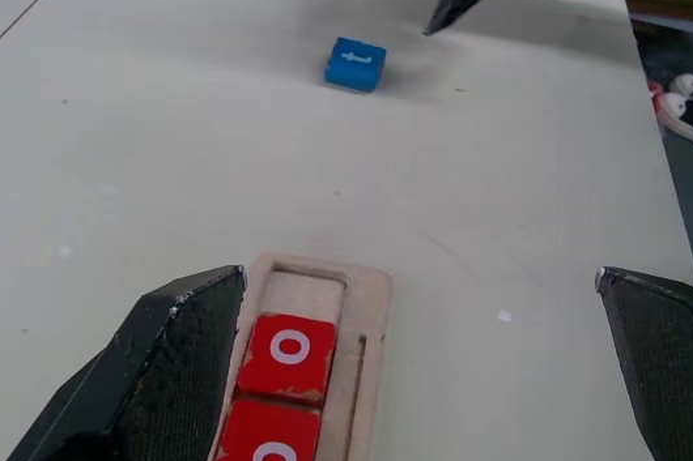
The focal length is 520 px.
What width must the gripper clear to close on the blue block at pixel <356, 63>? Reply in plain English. That'd be about 0.030 m.
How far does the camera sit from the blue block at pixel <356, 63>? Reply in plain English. Maybe 0.295 m.
